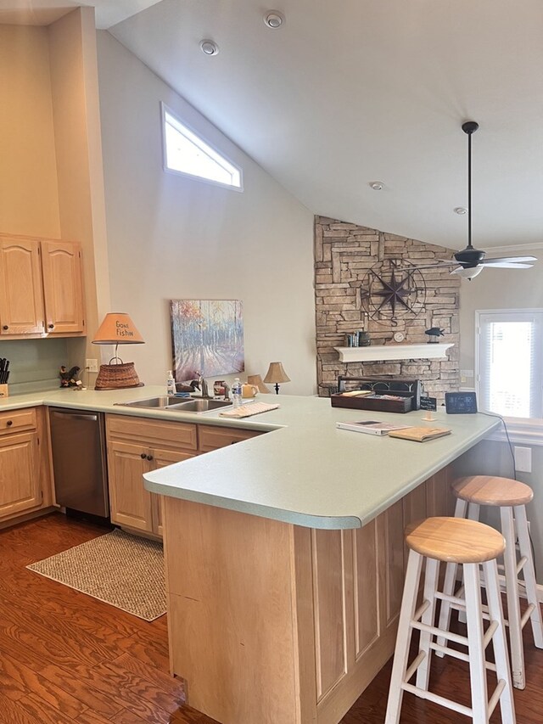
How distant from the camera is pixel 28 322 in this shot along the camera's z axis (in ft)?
12.8

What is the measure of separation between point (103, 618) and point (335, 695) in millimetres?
1243

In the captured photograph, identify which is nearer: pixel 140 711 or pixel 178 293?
pixel 140 711

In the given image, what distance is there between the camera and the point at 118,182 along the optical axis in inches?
179

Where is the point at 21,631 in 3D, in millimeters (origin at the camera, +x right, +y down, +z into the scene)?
(-1135, 1225, 2318)

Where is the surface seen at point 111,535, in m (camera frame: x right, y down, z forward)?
(-1.07, 1.16, 3.42)

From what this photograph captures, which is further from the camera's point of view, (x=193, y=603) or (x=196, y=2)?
(x=196, y=2)

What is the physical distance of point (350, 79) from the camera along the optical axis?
13.6 feet

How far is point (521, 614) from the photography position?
229 cm

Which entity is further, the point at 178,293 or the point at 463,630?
the point at 178,293

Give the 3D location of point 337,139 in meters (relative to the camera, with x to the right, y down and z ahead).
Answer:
(0.65, -2.21, 5.07)

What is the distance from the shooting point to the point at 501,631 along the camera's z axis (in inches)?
64.9

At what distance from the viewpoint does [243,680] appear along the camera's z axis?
1631mm

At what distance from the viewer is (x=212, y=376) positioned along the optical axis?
5.50 metres

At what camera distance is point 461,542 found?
5.26ft

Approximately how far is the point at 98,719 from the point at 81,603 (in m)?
0.85

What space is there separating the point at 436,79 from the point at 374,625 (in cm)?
380

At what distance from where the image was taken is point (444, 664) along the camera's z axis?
2039 mm

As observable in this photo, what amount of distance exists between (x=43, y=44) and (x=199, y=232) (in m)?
2.06

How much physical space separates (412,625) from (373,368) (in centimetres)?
575

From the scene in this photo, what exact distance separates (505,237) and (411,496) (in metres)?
5.51

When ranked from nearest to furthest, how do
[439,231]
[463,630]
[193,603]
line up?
[193,603] → [463,630] → [439,231]

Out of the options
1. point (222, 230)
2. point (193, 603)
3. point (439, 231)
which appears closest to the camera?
point (193, 603)
